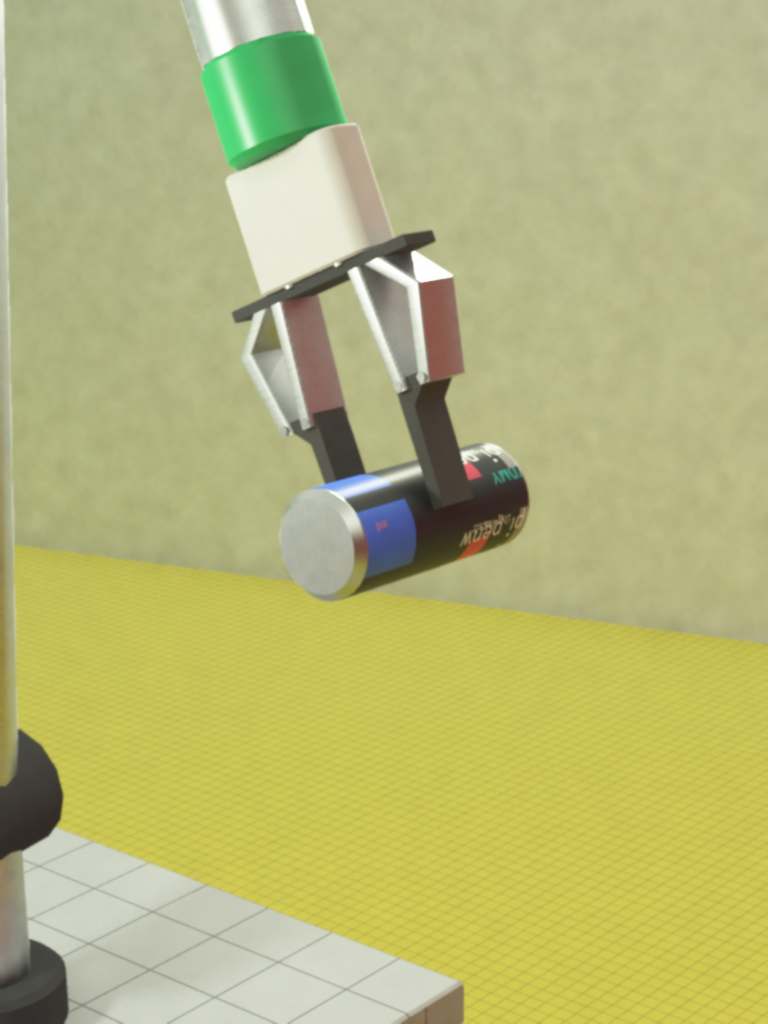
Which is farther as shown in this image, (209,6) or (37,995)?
(37,995)

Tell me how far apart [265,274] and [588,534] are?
3562mm

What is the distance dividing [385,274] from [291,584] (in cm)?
392.3

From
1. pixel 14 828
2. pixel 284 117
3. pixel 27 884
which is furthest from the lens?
pixel 27 884

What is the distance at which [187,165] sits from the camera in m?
4.77

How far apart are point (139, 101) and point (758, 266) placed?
144.0 centimetres

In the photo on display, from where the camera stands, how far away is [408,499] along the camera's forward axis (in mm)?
1009

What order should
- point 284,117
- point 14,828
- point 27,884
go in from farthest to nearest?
point 27,884 > point 14,828 > point 284,117

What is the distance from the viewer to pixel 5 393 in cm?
117.0

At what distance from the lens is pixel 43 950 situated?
1.30 meters

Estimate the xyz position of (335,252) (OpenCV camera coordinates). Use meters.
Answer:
(-0.023, -0.122, 1.022)

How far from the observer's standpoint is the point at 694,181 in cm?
427.5

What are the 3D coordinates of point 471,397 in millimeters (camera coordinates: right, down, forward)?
(186, -244, 4615)

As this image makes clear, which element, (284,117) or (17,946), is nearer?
(284,117)

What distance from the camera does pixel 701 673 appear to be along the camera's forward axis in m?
4.31

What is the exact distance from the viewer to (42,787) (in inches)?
49.38

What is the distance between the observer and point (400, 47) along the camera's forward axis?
4.48 meters

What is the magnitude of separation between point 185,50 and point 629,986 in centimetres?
244.6

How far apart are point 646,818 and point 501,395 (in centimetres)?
121.9

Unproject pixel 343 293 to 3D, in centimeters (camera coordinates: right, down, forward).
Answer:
(-8.7, -47.2, 468.5)

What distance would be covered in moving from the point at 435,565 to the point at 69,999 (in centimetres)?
44.6

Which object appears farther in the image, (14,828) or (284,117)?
(14,828)

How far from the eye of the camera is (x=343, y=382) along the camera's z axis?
15.559 feet
